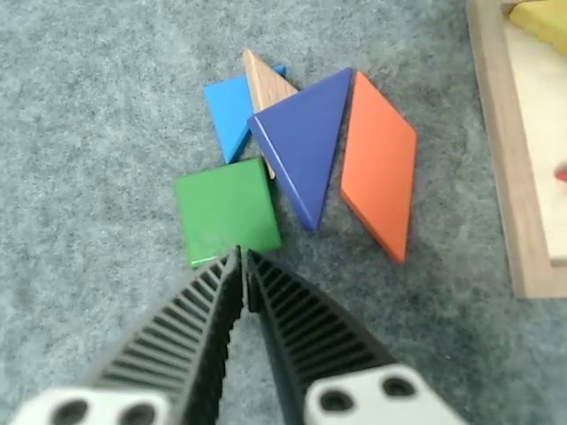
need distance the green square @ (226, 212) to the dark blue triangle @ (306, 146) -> 1.5 inches
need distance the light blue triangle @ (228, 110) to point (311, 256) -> 2.6 inches
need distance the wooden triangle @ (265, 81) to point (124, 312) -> 4.0 inches
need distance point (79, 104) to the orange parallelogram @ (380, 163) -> 5.1 inches
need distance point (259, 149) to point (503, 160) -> 3.6 inches
